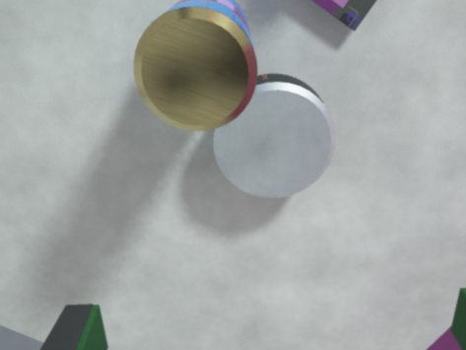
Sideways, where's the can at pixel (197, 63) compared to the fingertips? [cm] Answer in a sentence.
For the fingers to line up with the can at pixel (197, 63), the hand should shift 2.5cm left.
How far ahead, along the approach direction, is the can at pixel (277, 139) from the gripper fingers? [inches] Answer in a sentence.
The approach-axis offset between the TCP and the can at pixel (277, 139) is 8.1in.
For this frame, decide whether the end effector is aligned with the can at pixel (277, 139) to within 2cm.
no
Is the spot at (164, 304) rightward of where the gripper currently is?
no
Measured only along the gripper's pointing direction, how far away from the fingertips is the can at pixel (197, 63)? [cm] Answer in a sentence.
Looking down the gripper's axis, the fingertips are behind the can at pixel (197, 63) by 10.8cm.
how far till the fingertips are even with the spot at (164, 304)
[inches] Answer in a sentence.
Measured along the approach axis, the fingertips are short of the spot at (164, 304) by 9.4in.
